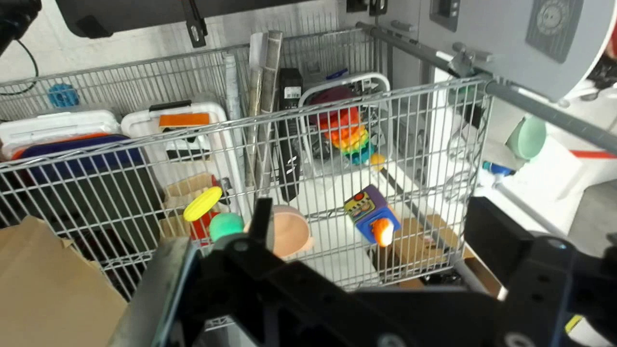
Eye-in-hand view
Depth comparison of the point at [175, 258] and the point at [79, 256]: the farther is the point at [79, 256].
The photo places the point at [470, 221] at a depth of 6 in.
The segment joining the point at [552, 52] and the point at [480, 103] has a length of 7 in.
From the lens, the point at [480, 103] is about 31 in away.
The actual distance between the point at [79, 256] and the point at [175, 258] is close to 30 in.
